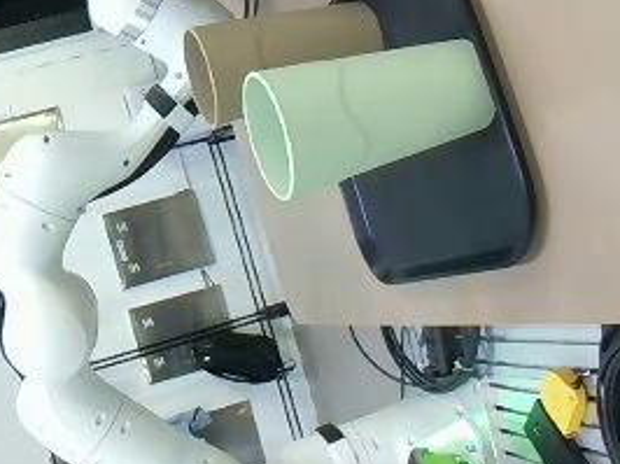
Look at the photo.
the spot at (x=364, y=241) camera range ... 0.87 m.
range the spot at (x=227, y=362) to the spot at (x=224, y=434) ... 0.42 m.
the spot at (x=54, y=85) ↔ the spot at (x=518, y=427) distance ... 3.87 m.
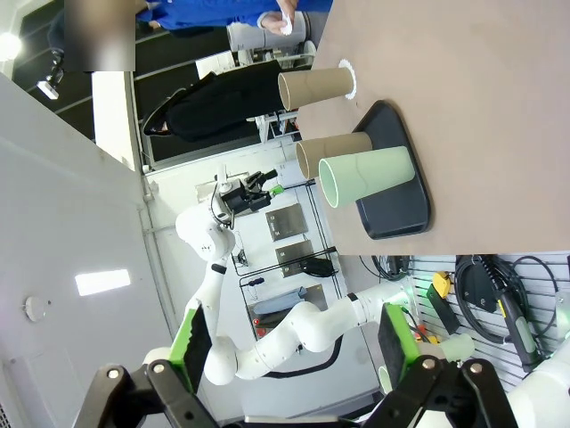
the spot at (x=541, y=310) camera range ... 0.45 m.
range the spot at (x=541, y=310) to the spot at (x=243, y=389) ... 4.19 m.
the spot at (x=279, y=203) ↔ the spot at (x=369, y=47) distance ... 3.80 m.
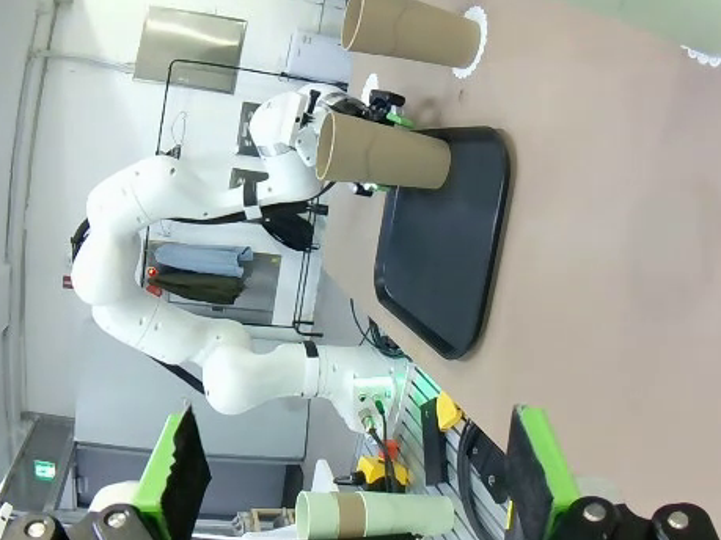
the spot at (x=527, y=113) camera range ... 0.55 m.
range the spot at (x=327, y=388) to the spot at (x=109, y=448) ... 3.98 m.
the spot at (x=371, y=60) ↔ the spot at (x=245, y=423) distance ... 3.89 m.
